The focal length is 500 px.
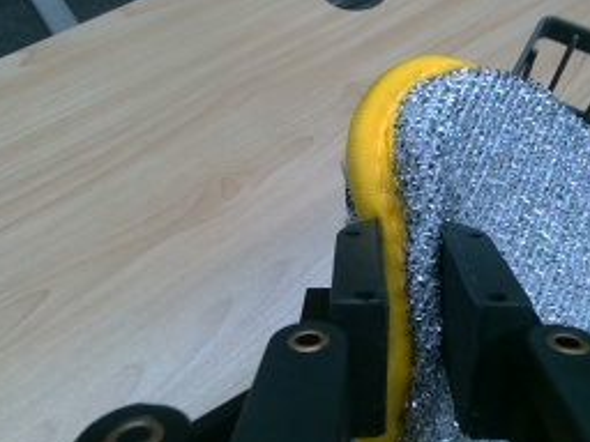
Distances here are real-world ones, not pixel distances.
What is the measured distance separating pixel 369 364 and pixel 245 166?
0.752 feet

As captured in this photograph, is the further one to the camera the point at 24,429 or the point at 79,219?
the point at 79,219

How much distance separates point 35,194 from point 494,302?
0.28 meters

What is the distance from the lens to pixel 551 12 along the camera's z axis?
13.58 inches

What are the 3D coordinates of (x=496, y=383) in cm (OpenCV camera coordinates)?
(3.1, 2.5, 7.3)

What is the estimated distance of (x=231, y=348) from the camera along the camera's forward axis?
0.797 feet

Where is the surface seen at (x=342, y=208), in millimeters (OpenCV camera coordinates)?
(27, -7, 277)

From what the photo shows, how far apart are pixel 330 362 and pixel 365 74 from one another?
288 mm

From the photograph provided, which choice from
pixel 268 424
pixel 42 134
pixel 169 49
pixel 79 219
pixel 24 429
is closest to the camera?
pixel 268 424

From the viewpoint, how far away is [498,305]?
0.07m

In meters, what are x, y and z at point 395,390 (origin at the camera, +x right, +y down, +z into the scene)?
(0.019, 0.032, 0.092)

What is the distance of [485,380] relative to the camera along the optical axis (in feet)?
0.24

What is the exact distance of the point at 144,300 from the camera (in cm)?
25.9

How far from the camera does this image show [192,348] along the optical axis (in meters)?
0.24

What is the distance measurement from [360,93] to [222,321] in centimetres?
16.6

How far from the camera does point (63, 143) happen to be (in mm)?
313

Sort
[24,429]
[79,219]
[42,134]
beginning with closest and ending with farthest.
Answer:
[24,429] → [79,219] → [42,134]

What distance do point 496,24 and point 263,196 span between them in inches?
8.36

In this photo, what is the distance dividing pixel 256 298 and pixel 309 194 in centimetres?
6.6

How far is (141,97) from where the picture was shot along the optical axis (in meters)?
0.33

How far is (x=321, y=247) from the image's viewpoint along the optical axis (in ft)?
0.87

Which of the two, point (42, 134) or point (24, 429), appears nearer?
point (24, 429)

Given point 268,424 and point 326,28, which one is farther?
point 326,28
